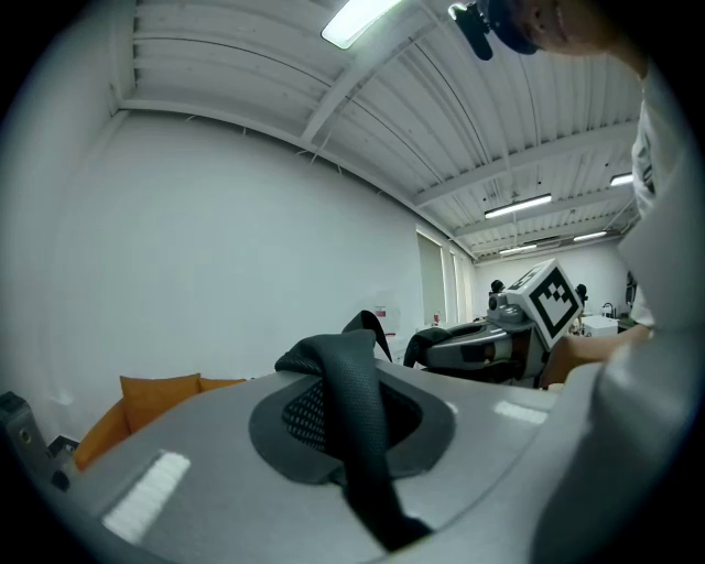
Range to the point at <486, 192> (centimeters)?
The point at <486, 192> sits about 220.1cm away.
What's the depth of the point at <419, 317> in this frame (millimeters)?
Approximately 2411mm.
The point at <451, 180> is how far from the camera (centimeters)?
The point at <451, 180> sits about 202.9cm away.
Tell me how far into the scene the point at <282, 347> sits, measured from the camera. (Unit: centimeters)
It's roughly 117.3cm from the lens.
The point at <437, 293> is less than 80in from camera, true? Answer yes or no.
no
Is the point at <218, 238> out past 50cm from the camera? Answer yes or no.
yes
